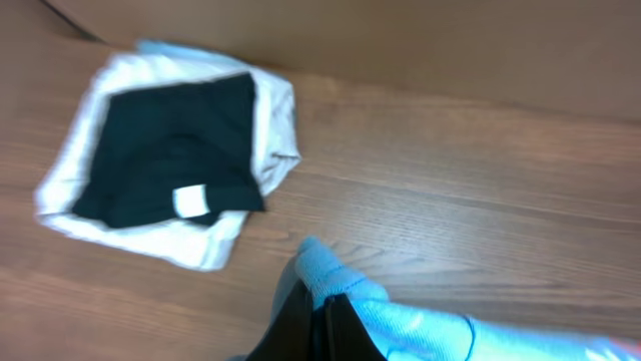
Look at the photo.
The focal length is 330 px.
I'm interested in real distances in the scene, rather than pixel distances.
line length the spot at pixel 574,313 to the spot at pixel 139,133: 0.573 m.
relative depth the spot at pixel 393,185 wrt the spot at pixel 139,133: 0.106 m.
the spot at pixel 109,269 depth value: 0.442 m.
the spot at pixel 20,342 z distance from camera: 0.419 m.
distance from the spot at pixel 526,79 to the spot at pixel 20,342: 0.742 m.
the spot at pixel 109,269–the spot at pixel 295,341 distance: 0.485 m.
